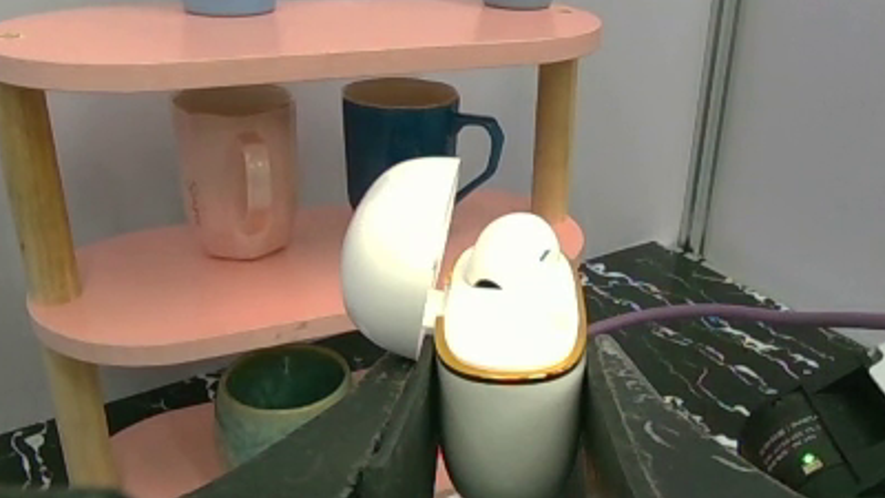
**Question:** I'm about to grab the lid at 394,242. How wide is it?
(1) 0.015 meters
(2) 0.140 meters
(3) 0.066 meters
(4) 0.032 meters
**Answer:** 1

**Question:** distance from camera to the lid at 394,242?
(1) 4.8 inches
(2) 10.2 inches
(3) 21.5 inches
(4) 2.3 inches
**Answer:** 1

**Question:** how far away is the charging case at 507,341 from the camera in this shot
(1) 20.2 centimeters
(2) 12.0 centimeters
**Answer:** 2

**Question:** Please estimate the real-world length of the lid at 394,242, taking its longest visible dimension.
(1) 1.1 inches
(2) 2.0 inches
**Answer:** 1

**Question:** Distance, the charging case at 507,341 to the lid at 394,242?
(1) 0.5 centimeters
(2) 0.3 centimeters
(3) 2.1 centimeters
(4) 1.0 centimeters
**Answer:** 3

